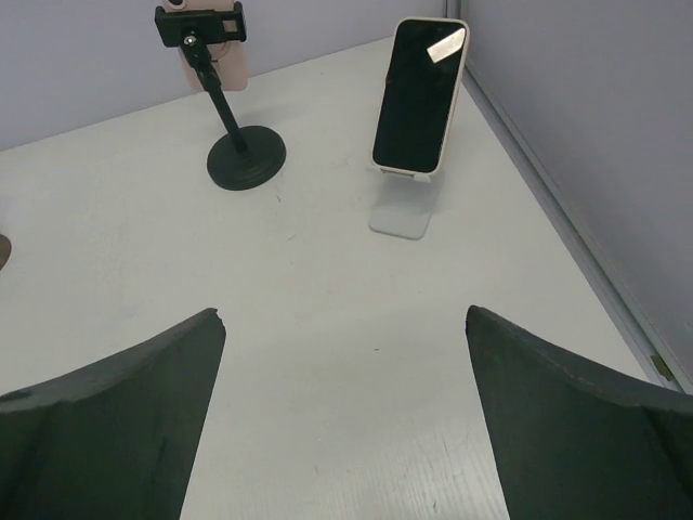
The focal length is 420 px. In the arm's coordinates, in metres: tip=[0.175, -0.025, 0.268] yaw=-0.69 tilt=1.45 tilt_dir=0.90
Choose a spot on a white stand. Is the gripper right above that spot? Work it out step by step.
White stand: at (403, 210)
Going straight down, the gripper lands at: (395, 445)
Error right in the picture ≈ 0.025 m
Error up in the picture ≈ 0.254 m
Picture right, in the arm's axes = (cos(yaw), sin(yaw)) = (cos(-0.69), sin(-0.69)) = (0.771, -0.637)
Picture up, in the arm's axes = (-sin(yaw), cos(yaw)) = (0.637, 0.771)
Move = error right × picture right + error up × picture up = 0.025 × (0.771, -0.637) + 0.254 × (0.637, 0.771) = (0.181, 0.180) m
Goal = tip + move = (0.175, -0.025) + (0.181, 0.180) = (0.356, 0.155) m
Distance to move = √(0.181² + 0.180²) = 0.255 m
Lined up (within 0.02 m)? 0.255 ≥ 0.02, so no
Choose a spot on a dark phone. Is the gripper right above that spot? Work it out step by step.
Dark phone: at (422, 83)
Going straight down, the gripper lands at: (395, 445)
Error right in the picture ≈ 0.056 m
Error up in the picture ≈ 0.309 m
Picture right, in the arm's axes = (cos(yaw), sin(yaw)) = (cos(-0.69), sin(-0.69)) = (0.771, -0.637)
Picture up, in the arm's axes = (-sin(yaw), cos(yaw)) = (0.637, 0.771)
Move = error right × picture right + error up × picture up = 0.056 × (0.771, -0.637) + 0.309 × (0.637, 0.771) = (0.240, 0.203) m
Goal = tip + move = (0.175, -0.025) + (0.240, 0.203) = (0.415, 0.178) m
Distance to move = √(0.240² + 0.203²) = 0.314 m
Lined up (within 0.02 m)? 0.314 ≥ 0.02, so no
